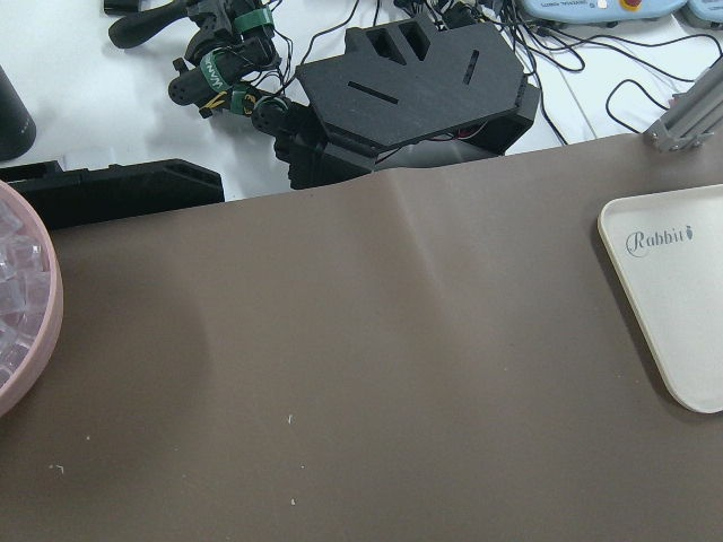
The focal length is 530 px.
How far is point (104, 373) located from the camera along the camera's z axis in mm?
403

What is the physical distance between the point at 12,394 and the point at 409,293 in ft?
0.997

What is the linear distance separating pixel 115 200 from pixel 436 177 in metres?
0.298

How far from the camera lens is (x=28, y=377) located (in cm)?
32.3

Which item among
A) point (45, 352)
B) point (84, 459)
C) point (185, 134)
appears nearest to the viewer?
point (45, 352)

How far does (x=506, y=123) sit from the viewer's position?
59.9cm

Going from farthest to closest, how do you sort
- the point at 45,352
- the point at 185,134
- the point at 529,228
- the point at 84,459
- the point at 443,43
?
1. the point at 185,134
2. the point at 443,43
3. the point at 529,228
4. the point at 84,459
5. the point at 45,352

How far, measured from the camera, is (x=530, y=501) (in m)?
0.420

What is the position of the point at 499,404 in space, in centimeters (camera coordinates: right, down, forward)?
(11.7, 11.2, 44.8)

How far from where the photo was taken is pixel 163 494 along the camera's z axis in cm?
37.7

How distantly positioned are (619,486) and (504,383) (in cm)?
12.5

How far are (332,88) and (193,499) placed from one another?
38.9cm

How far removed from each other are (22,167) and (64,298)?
185mm

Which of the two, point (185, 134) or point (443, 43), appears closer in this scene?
point (443, 43)

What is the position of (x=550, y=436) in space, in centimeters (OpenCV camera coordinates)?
(16.0, 13.8, 44.5)

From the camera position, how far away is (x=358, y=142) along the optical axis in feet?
1.684

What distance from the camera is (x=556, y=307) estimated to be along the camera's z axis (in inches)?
19.50

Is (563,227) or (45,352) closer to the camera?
(45,352)

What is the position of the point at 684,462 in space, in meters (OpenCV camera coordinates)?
(0.280, 0.164, 0.456)

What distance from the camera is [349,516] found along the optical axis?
0.393 meters

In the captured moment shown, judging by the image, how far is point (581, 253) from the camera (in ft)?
1.720

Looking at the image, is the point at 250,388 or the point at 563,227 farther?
the point at 563,227

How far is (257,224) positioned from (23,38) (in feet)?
1.399
